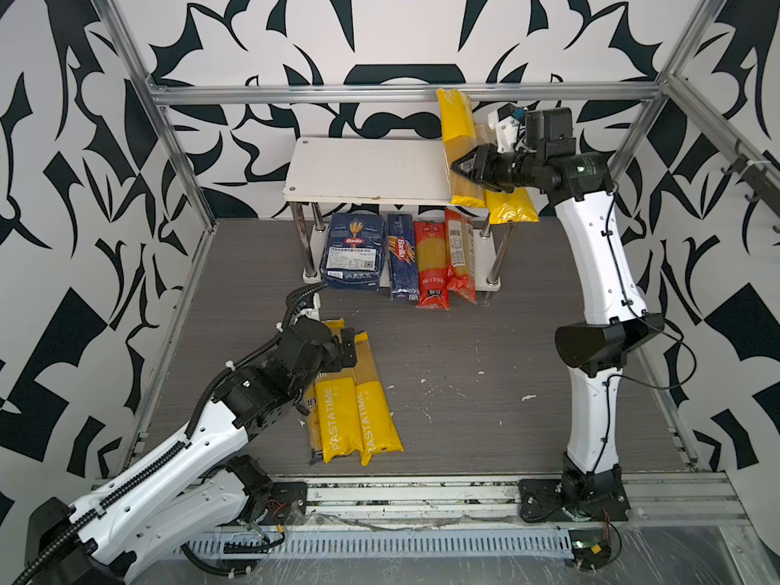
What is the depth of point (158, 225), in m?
1.018
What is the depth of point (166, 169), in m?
1.062
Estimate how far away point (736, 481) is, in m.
0.769
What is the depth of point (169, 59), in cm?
90.2
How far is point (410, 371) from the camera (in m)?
0.924
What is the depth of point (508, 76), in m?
0.934
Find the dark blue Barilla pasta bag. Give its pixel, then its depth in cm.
(352, 242), 99.7 cm
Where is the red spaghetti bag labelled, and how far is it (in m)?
(459, 234), 1.052 m
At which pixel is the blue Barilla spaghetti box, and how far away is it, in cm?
(401, 232), 106.6 cm
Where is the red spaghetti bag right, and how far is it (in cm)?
(432, 262), 101.6 cm
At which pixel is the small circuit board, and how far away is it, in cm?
(590, 548), 71.0 cm
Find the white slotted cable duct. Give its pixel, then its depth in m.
(279, 544), 0.709 m
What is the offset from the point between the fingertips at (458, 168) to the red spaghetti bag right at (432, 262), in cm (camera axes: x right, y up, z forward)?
-2.4, -18.6, 23.0
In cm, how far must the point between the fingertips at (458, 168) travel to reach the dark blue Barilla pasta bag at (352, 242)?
33.7
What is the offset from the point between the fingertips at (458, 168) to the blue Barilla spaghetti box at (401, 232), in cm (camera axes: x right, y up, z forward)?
-10.0, -10.6, 27.9
